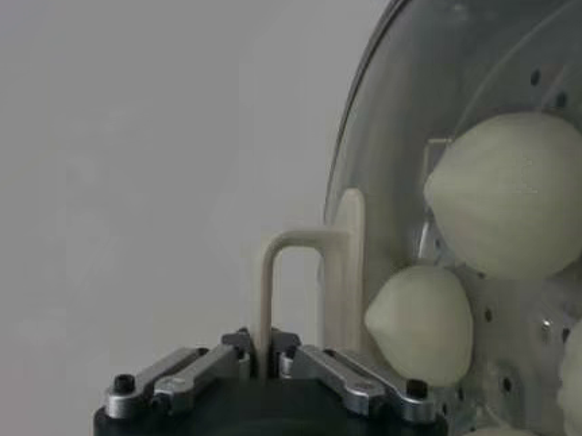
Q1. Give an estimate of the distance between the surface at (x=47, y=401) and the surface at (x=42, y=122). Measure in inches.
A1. 13.0

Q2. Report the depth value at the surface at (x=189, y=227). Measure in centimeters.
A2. 51.3

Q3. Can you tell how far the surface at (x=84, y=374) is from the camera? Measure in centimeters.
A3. 50.6

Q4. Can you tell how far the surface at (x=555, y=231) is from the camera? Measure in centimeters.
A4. 19.3

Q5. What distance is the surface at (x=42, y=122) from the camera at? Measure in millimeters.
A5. 452

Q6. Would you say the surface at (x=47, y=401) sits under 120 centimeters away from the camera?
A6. yes

